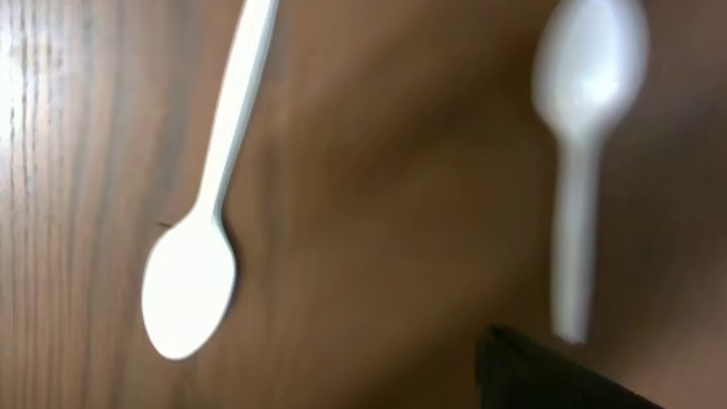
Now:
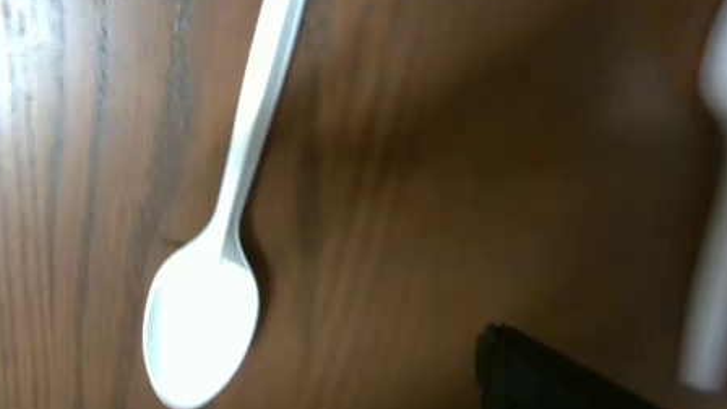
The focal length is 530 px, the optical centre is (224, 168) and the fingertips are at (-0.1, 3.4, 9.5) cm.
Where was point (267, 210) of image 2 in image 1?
[239, 201]
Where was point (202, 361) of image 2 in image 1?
[187, 322]
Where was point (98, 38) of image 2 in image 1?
[116, 70]
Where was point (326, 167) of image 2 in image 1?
[282, 168]
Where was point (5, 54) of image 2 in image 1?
[46, 80]
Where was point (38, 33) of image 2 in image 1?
[71, 65]
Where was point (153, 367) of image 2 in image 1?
[149, 328]
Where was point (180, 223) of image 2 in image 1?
[171, 211]
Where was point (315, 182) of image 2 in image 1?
[274, 179]
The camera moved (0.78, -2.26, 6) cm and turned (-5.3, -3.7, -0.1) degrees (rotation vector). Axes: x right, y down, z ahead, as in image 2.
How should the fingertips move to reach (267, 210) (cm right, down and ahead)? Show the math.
Same point in image 1: (239, 201)
Lens distortion: small
Corrected for the turn = (239, 201) rotated by (5.3, 3.7, 0.1) degrees = (273, 152)
Parallax in y = 152 - 210 = -58 px
Pixels from centre = 152 - 168 = -16 px
Depth = (focal length * move down - pixels from centre * move ahead) / parallax = (530 * (-2.26) - (-16) * 6) / (-58) = (-1197.8 - (-96)) / (-58) = -1101.8 / (-58) = 19.0 cm
Right of the camera = (x - centre x) * depth / focal length = (267 - 224) * 19.0 / 530 = 1.5 cm
Down from the camera = (y - centre y) * depth / focal length = (210 - 168) * 19.0 / 530 = 1.5 cm
From the fingertips = (right, down, depth) - fingertips = (1.5, 1.5, 19.0) - (-0.1, 3.4, 9.5) = (1.6, -1.9, 9.5) cm
Between the fingers? no
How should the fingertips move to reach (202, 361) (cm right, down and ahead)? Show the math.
Same point in image 1: (187, 322)
Lens distortion: small
Corrected for the turn = (187, 322) rotated by (5.3, 3.7, 0.1) degrees = (222, 270)
Parallax in y = 270 - 361 = -91 px
Pixels from centre = 270 - 168 = 102 px
Depth = (focal length * move down - pixels from centre * move ahead) / parallax = (530 * (-2.26) - 102 * 6) / (-91) = (-1197.8 - 612) / (-91) = -1809.8 / (-91) = 19.9 cm
Right of the camera = (x - centre x) * depth / focal length = (202 - 224) * 19.9 / 530 = -0.8 cm
Down from the camera = (y - centre y) * depth / focal length = (361 - 168) * 19.9 / 530 = 7.2 cm
From the fingertips = (right, down, depth) - fingertips = (-0.8, 7.2, 19.9) - (-0.1, 3.4, 9.5) = (-0.7, 3.8, 10.4) cm
Between the fingers? no
